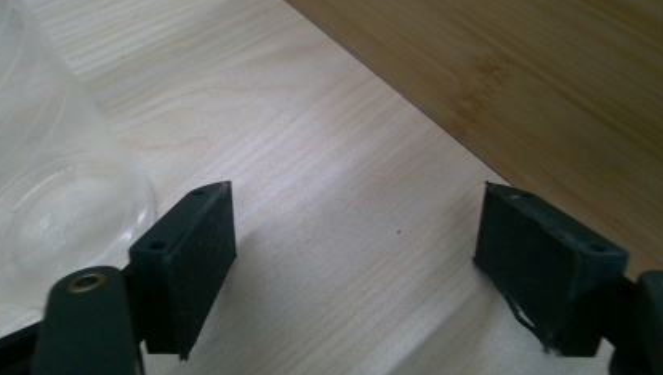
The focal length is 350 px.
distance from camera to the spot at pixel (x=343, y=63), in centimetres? It's about 14.3 cm away.
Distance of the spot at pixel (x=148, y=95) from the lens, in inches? About 5.3 in from the camera.
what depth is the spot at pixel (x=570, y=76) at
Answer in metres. Close to 0.081 m.
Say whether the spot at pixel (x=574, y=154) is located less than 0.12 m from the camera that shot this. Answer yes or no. Yes.
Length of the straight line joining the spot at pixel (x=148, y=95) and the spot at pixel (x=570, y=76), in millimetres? About 139 mm, straight-line.
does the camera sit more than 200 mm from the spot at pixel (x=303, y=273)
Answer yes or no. No.
